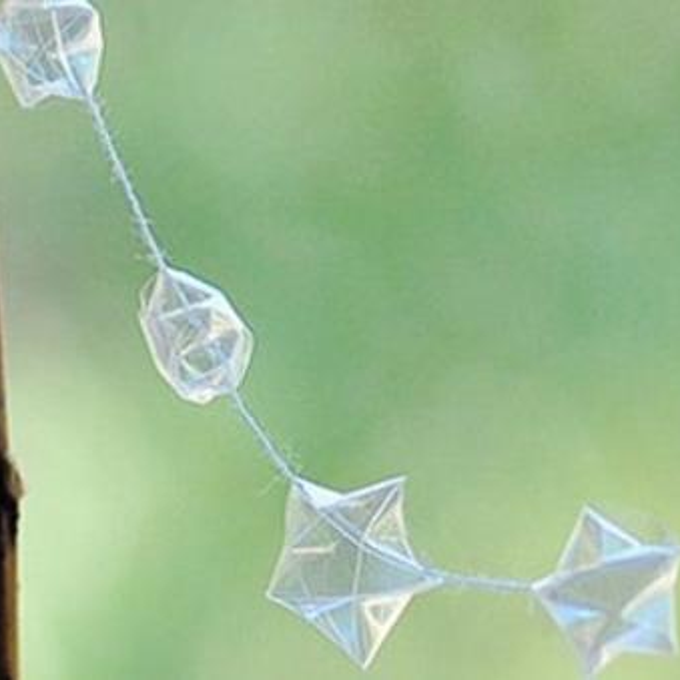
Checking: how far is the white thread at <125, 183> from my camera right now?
0.541 m
